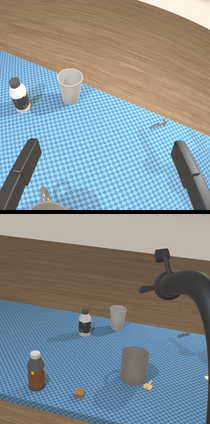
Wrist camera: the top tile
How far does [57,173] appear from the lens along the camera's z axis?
370mm

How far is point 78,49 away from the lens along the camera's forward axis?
6.154 feet

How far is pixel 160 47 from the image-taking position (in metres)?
2.221

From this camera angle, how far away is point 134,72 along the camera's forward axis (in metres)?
1.761

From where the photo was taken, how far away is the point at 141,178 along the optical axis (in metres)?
0.391

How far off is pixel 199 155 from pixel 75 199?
1.265 ft

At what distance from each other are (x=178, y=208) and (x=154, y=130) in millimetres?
241

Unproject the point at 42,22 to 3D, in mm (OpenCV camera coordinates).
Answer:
(-985, -1292, 2254)

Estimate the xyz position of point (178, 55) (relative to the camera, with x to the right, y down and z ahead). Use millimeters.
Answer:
(1064, -706, 2161)

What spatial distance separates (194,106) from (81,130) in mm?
1508

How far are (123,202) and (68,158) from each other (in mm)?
175

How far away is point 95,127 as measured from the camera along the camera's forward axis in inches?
18.33

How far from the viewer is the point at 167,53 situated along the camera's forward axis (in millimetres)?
2143

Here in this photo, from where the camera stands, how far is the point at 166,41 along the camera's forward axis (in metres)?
2.370

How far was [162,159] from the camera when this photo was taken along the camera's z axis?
430 millimetres

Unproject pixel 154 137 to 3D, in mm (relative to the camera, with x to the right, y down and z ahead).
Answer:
(146, 96, 471)

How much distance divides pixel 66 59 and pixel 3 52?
45.38 inches
